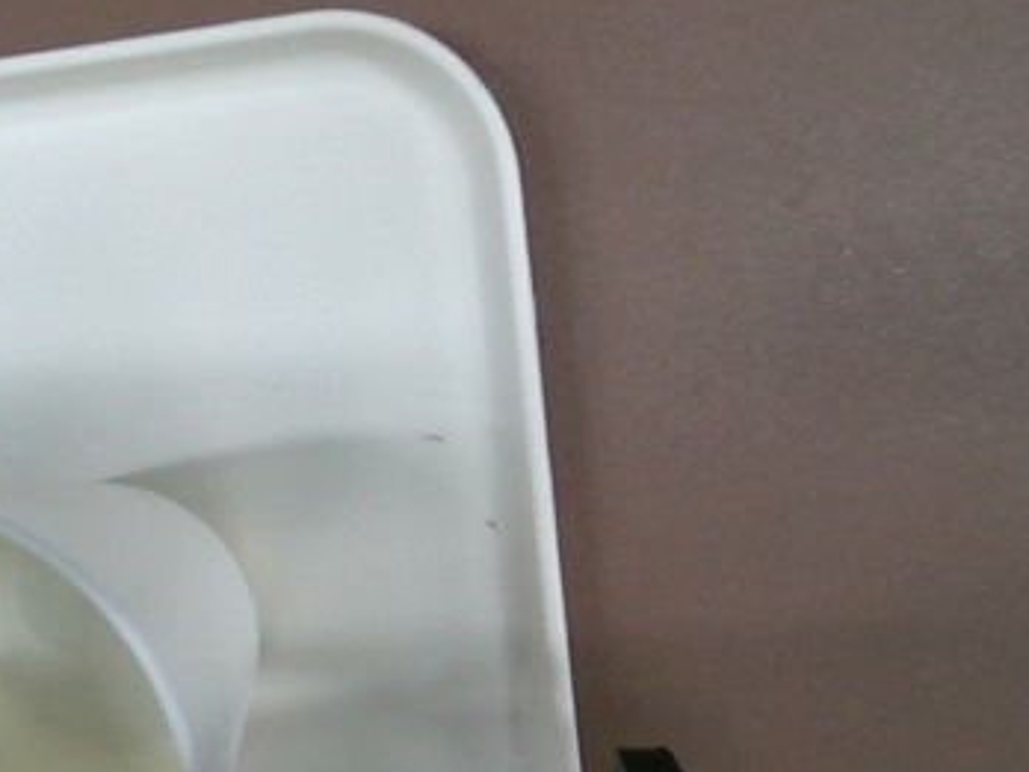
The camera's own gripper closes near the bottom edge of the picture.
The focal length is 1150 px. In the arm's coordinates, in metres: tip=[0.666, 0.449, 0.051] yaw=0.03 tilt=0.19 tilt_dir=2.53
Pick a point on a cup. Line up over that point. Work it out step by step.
Cup: at (63, 652)
Spot straight below the gripper: (330, 674)
Error right in the picture ≈ -0.051 m
Error up in the picture ≈ 0.004 m
Picture right, in the arm's axes = (cos(yaw), sin(yaw)) = (cos(0.03), sin(0.03)) = (1.000, 0.030)
Picture up, in the arm's axes = (-sin(yaw), cos(yaw)) = (-0.030, 1.000)
Move = error right · picture right + error up · picture up = -0.051 · (1.000, 0.030) + 0.004 · (-0.030, 1.000) = (-0.051, 0.002) m
Goal = tip + move = (0.666, 0.449) + (-0.051, 0.002) = (0.615, 0.451) m
Length of the move = √((-0.051)² + 0.002²) = 0.051 m
Lined up before the move (within 0.02 m)? 0.051 ≥ 0.02, so no
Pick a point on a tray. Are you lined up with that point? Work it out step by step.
Tray: at (208, 267)
Spot straight below the gripper: (330, 674)
Error right in the picture ≈ -0.022 m
Error up in the picture ≈ 0.077 m
Picture right, in the arm's axes = (cos(yaw), sin(yaw)) = (cos(0.03), sin(0.03)) = (1.000, 0.030)
Picture up, in the arm's axes = (-sin(yaw), cos(yaw)) = (-0.030, 1.000)
Move = error right · picture right + error up · picture up = -0.022 · (1.000, 0.030) + 0.077 · (-0.030, 1.000) = (-0.024, 0.076) m
Goal = tip + move = (0.666, 0.449) + (-0.024, 0.076) = (0.642, 0.525) m
Length of the move = √((-0.024)² + 0.076²) = 0.080 m
Lined up (within 0.02 m)? 0.080 ≥ 0.02, so no
